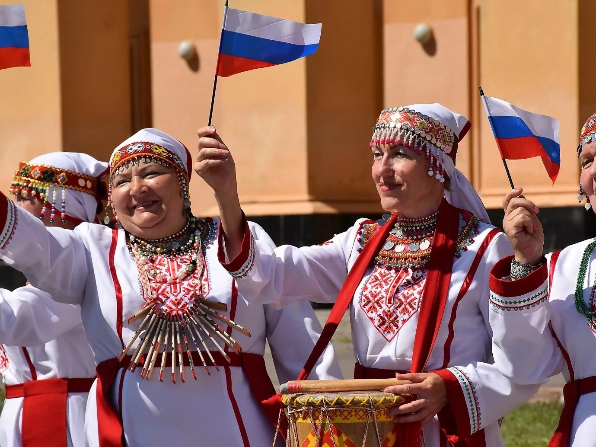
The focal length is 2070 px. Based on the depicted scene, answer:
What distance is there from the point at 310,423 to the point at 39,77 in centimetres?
1538

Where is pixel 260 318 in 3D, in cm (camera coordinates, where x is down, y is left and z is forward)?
(35, 14, 761)

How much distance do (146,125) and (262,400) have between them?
52.5 feet

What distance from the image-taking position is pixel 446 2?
1998 cm

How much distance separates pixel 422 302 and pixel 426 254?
28cm

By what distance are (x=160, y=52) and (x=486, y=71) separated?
437 centimetres

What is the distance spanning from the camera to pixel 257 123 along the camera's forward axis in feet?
64.1

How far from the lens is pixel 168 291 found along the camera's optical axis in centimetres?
747

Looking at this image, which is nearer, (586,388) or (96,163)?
(586,388)

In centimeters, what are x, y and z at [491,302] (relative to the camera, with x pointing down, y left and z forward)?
(25, -61, 649)

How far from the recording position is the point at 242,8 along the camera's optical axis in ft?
64.7

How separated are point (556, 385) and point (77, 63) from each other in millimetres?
8355

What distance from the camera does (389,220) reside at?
7.50m

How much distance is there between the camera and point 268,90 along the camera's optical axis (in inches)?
761

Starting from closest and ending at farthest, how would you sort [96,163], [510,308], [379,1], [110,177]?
[510,308] → [110,177] → [96,163] → [379,1]

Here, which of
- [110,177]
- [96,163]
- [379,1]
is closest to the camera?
[110,177]

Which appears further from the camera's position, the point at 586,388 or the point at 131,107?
the point at 131,107

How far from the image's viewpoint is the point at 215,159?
6789 mm

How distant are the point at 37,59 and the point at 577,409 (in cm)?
1541

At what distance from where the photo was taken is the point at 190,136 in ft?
71.3

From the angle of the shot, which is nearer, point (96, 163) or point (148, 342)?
point (148, 342)

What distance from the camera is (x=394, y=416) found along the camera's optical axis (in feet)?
21.0

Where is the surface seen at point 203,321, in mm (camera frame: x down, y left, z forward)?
(349, 337, 7362)
